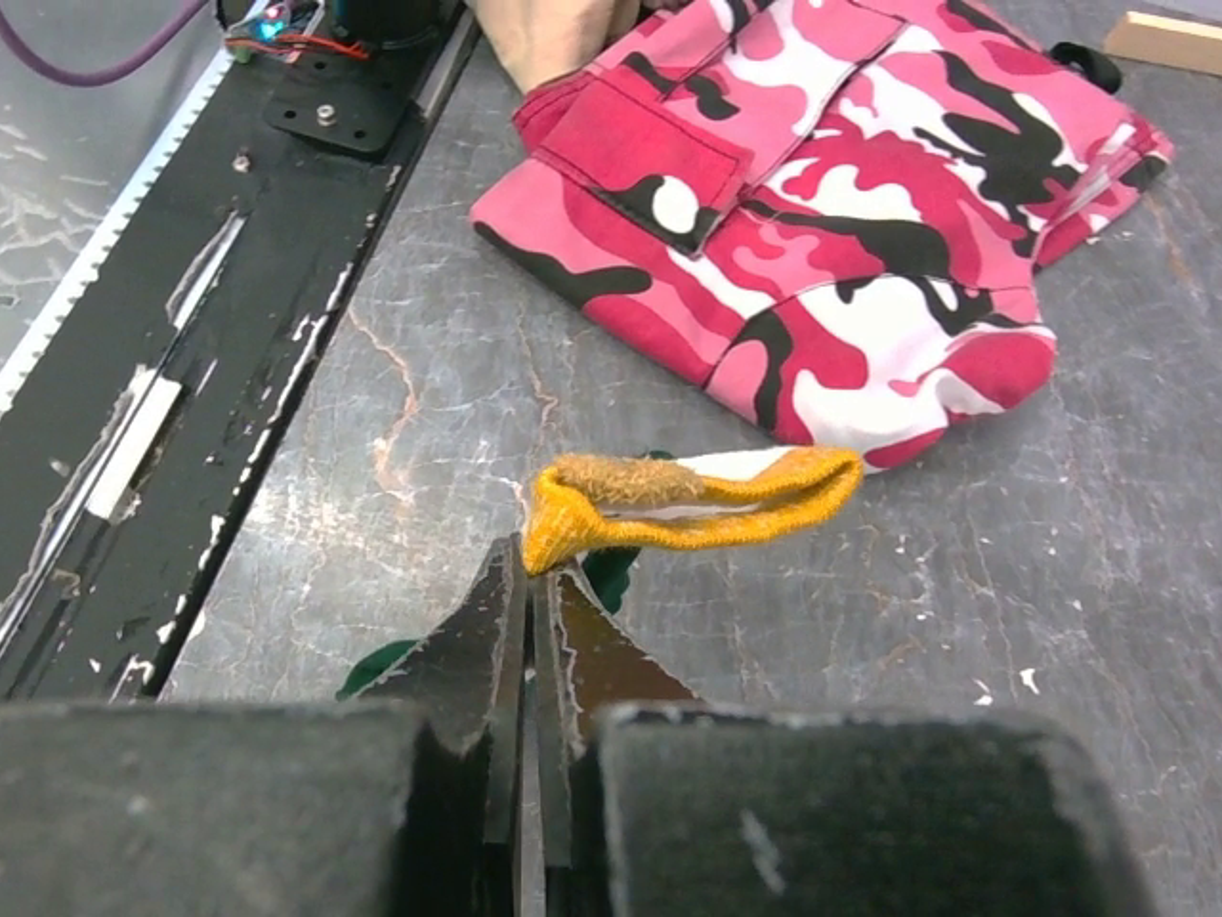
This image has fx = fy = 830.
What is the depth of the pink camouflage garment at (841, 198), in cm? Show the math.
Physical size ~ 26.1 cm
Endpoints: (607, 51), (1045, 326)
Apparent size = sqrt((1045 - 607)**2 + (326 - 51)**2) = 517 px
Distance = focal length * physical size / apparent size = 830 * 26.1 / 517 = 41.9 cm
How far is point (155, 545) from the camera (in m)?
0.353
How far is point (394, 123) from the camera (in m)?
0.449
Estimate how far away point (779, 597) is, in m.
0.367
